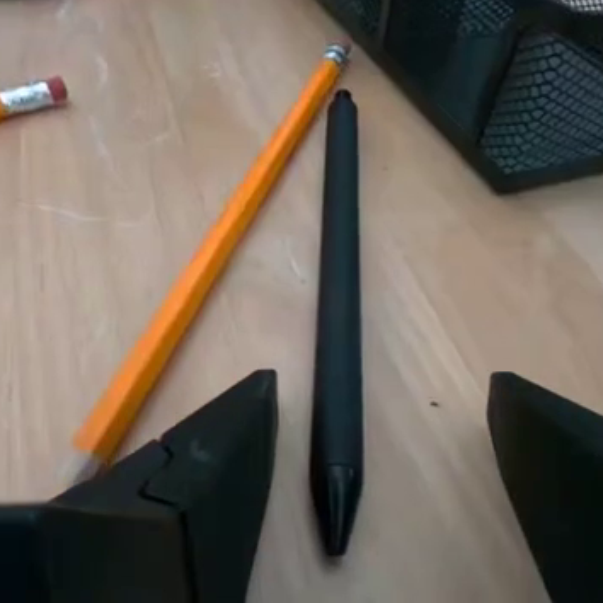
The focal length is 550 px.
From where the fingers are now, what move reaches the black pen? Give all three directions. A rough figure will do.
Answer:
left by 0 in / up by 0 in / forward by 1 in
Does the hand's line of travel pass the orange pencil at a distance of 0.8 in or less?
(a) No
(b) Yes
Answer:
(a)
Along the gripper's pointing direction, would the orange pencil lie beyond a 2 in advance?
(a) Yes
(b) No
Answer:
(b)
